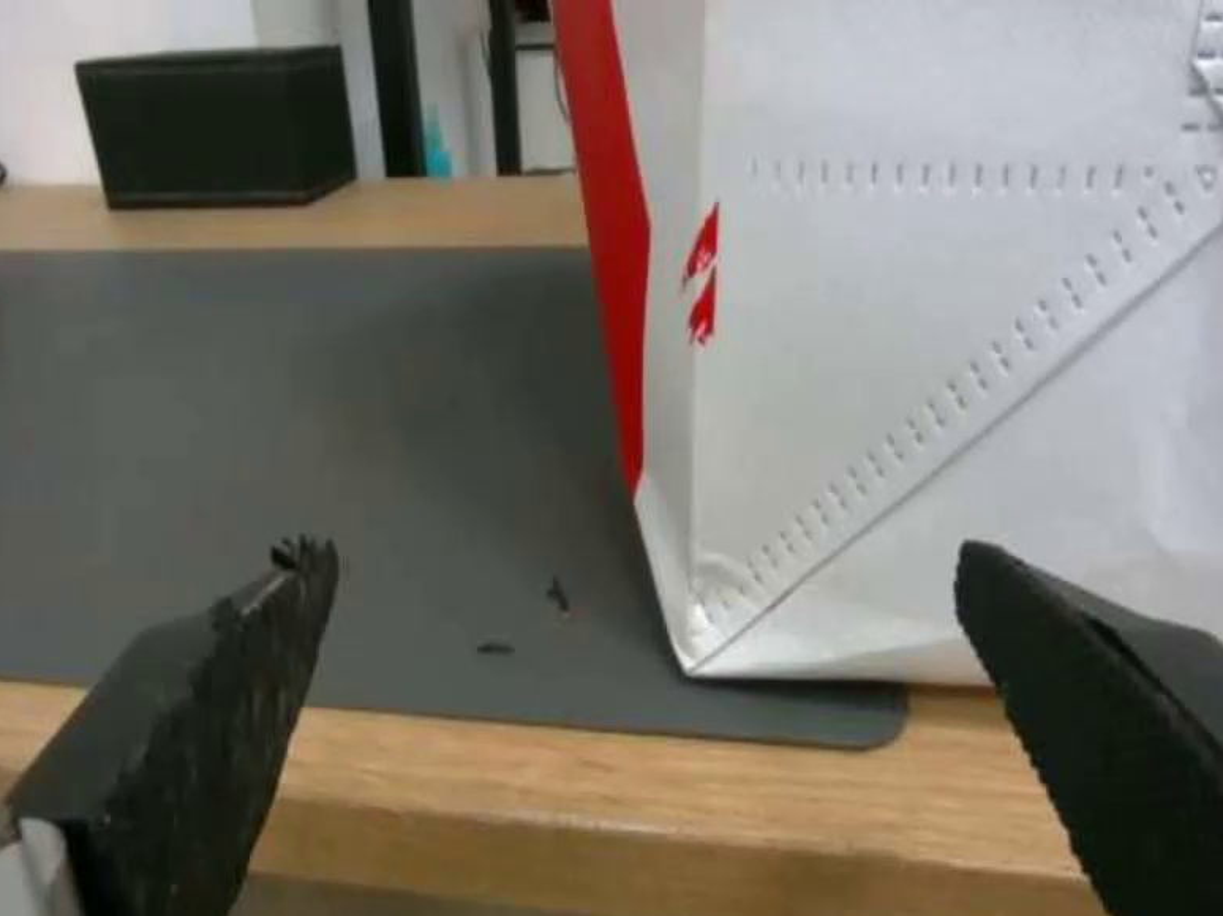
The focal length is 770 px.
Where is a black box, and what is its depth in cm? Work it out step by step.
Location: (193, 128)
Edge pixels: (91, 134), (350, 123)
Span in the image = sqrt((350 - 91)^2 + (134 - 123)^2) = 259 px
True span: about 23.0 cm
Depth = focal length * true span / span in the image = 770 * 23.0 / 259 = 68.4 cm
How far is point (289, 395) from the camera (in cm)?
36.5
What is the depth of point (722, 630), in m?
0.21
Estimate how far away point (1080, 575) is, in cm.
18.8
